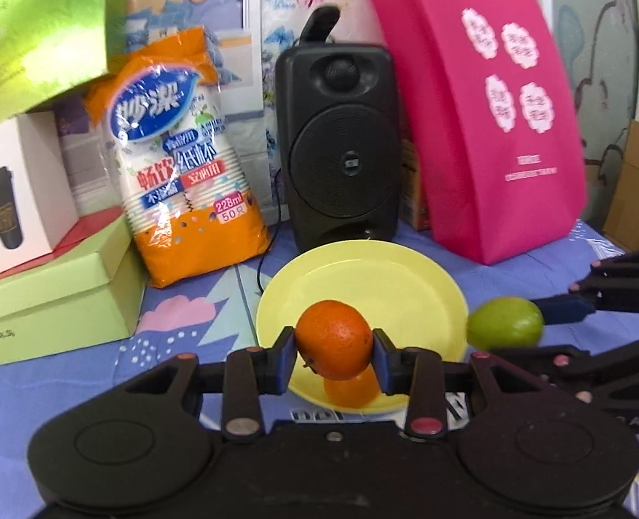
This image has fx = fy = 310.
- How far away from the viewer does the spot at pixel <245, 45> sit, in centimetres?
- 30.8 centimetres.
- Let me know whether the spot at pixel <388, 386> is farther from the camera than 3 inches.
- Yep.
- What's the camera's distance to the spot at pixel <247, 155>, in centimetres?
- 39.2 centimetres.
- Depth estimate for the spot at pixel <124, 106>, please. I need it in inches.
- 9.3 inches.
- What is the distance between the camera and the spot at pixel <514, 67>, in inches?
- 11.5 inches.
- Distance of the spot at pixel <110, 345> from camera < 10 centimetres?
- Nope.
